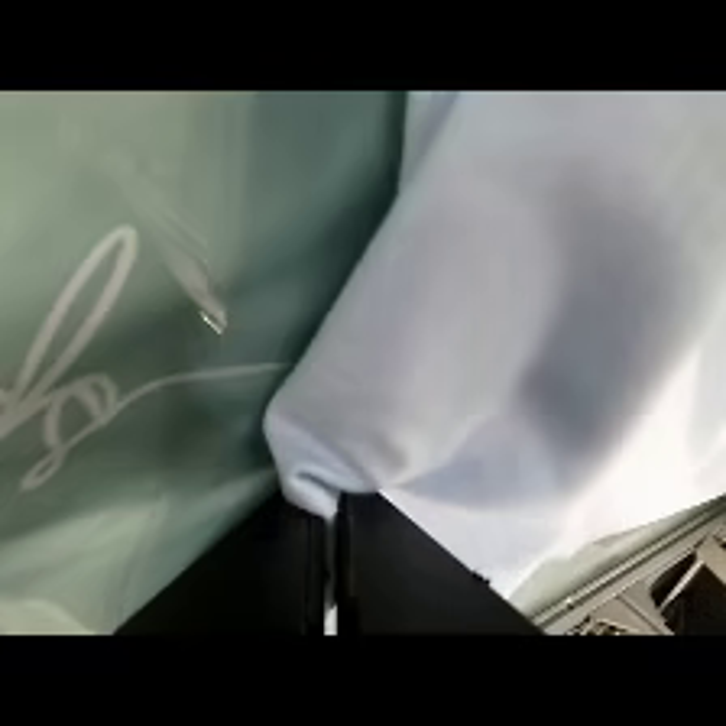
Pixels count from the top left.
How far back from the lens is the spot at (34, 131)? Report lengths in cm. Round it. 10
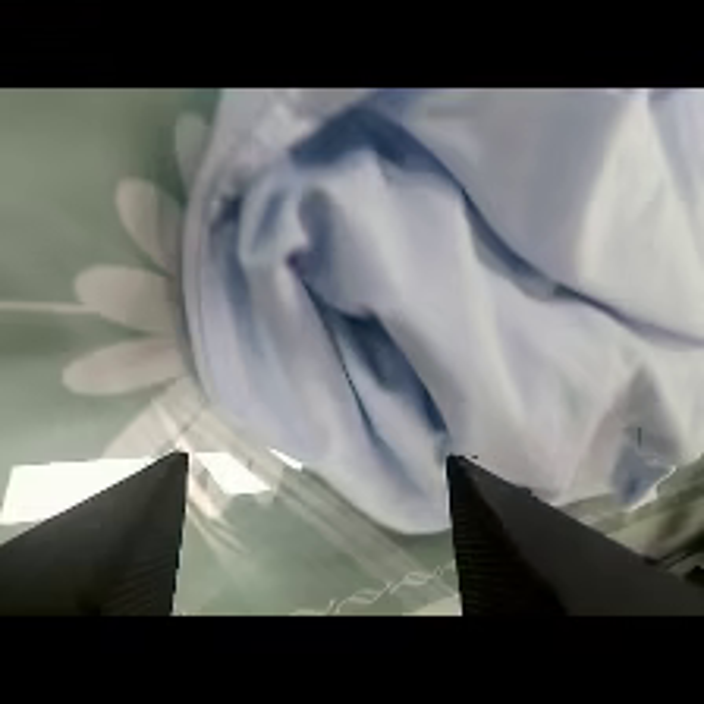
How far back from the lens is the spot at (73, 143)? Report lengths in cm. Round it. 16
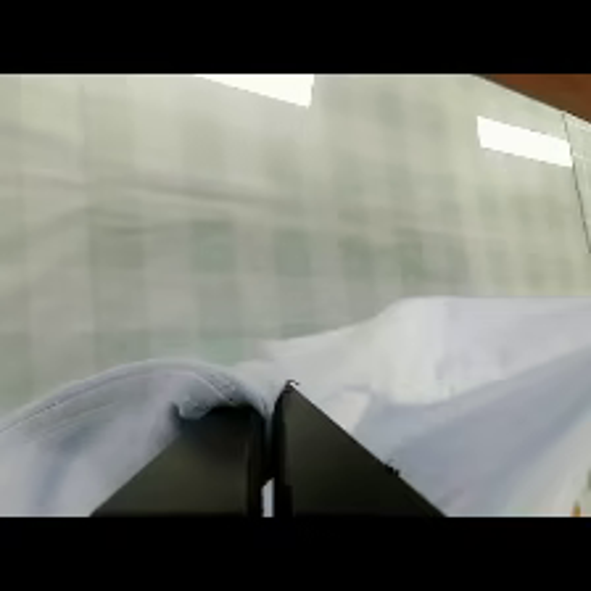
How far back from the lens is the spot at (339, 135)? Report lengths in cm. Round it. 58
